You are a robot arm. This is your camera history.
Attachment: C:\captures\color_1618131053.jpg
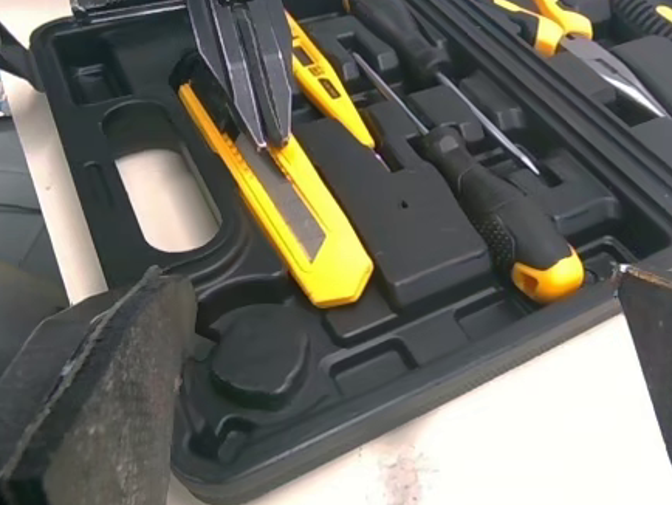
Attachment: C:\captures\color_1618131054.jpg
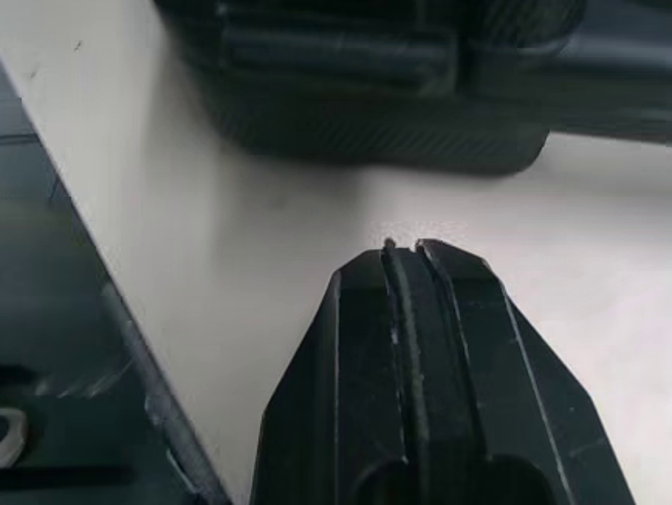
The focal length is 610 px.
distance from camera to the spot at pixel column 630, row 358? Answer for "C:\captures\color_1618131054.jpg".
approx. 10.2 cm
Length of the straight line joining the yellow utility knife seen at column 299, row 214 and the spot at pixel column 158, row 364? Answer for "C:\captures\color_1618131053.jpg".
approx. 13.6 cm
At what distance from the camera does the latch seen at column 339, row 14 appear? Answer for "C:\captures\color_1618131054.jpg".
approx. 9.5 cm
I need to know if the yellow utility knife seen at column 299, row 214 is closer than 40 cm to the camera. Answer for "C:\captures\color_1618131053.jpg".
yes
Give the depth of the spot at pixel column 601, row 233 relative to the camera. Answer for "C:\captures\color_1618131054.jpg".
approx. 11.2 cm
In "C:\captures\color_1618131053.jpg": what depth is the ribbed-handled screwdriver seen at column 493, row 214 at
approx. 21.4 cm
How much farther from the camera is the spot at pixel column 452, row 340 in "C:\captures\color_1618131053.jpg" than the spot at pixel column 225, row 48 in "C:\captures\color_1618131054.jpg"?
9.1 cm
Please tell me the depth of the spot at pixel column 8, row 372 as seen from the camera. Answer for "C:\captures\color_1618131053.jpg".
approx. 6.6 cm
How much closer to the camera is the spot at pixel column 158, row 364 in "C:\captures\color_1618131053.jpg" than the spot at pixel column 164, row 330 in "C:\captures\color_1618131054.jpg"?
2.9 cm
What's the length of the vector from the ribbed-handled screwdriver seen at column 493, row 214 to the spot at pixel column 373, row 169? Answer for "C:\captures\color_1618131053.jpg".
approx. 4.9 cm
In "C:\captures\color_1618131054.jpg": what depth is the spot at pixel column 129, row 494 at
approx. 79.9 cm
